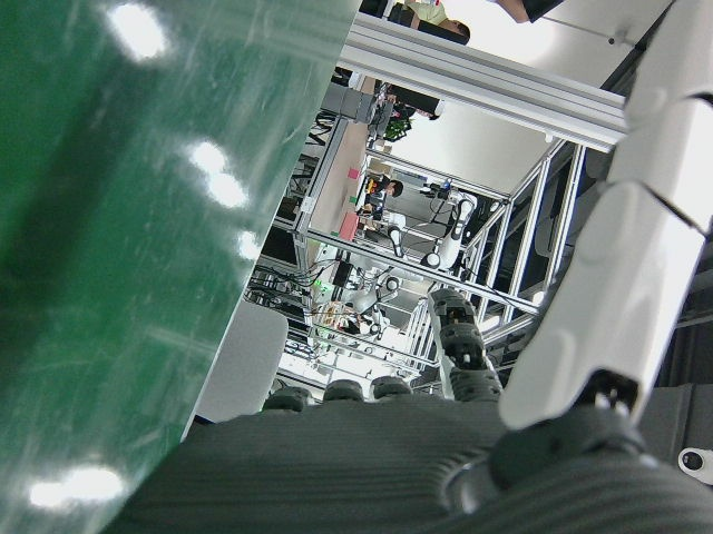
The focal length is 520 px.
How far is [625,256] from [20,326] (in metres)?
0.122

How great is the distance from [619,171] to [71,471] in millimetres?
175

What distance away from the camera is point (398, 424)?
0.098 meters

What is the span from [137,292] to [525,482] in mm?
136

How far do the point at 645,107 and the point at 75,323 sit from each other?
139mm

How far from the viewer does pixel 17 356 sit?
0.118 meters

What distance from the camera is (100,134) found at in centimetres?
11.9

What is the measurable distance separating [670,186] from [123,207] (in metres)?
0.127

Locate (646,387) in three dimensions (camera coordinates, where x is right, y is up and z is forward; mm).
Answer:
(41, -17, 73)

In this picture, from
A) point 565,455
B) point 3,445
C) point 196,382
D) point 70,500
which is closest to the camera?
point 565,455

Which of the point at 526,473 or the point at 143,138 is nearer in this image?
the point at 526,473

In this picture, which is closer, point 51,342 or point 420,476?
point 420,476

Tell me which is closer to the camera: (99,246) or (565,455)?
(565,455)

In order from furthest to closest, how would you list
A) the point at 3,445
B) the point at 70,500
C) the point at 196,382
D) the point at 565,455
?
1. the point at 196,382
2. the point at 70,500
3. the point at 3,445
4. the point at 565,455

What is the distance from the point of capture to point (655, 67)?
82mm

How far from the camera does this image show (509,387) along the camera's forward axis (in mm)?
82

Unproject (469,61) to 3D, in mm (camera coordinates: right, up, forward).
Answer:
(127, 239, 591)

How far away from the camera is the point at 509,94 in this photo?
0.589m

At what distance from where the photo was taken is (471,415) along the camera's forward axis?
0.100 metres

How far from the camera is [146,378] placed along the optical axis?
0.199 m

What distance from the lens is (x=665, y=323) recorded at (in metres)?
0.073

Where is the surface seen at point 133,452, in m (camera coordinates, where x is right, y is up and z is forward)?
(-0.092, -0.074, 0.210)
